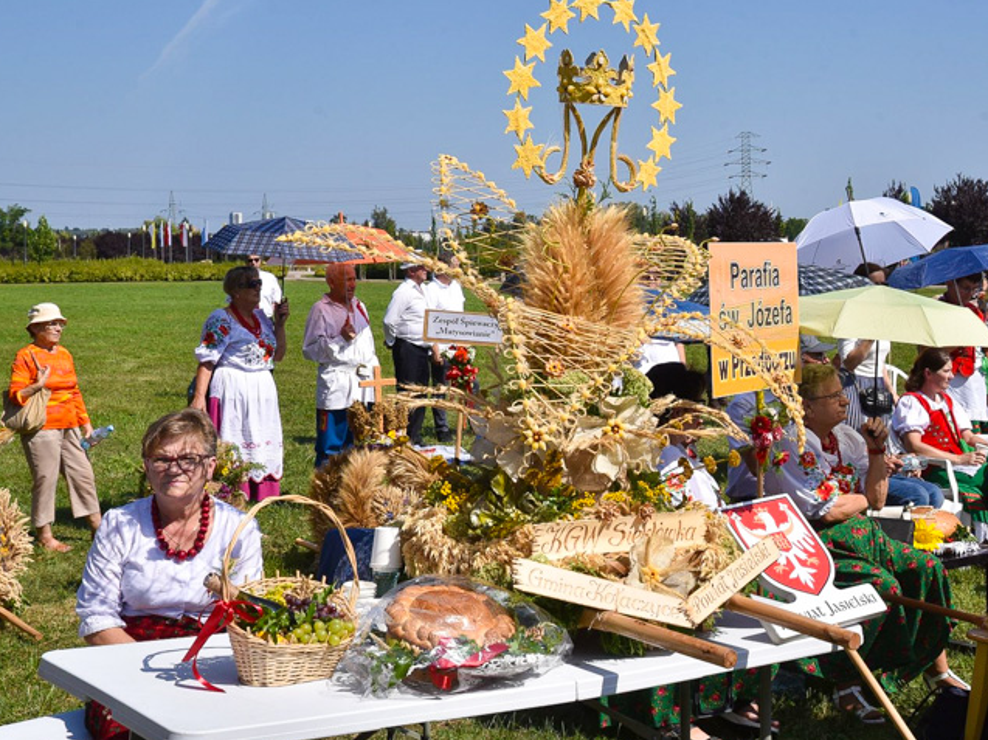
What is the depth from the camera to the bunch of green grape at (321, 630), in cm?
294.5
